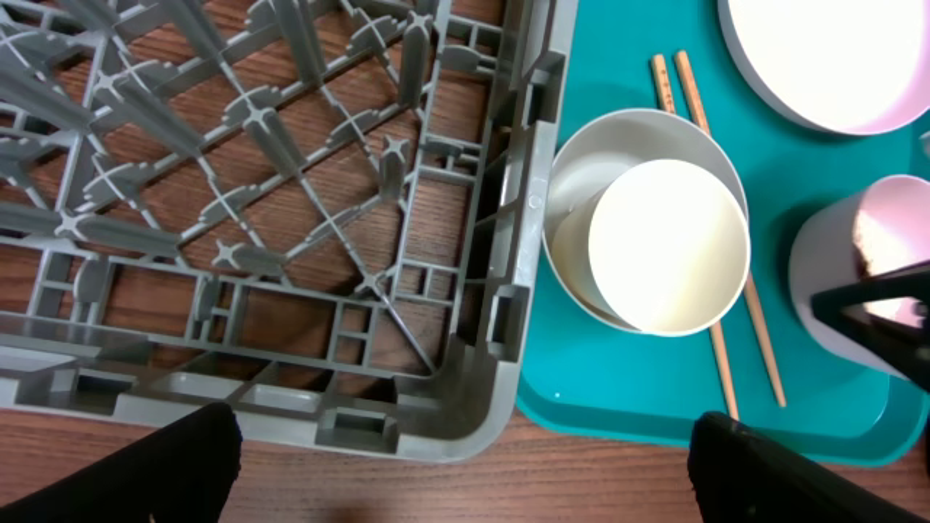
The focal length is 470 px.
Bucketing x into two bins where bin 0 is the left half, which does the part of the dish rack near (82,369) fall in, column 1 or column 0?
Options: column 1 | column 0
column 0
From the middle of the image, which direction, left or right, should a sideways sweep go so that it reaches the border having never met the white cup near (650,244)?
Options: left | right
left
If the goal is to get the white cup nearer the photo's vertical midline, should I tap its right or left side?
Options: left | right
right
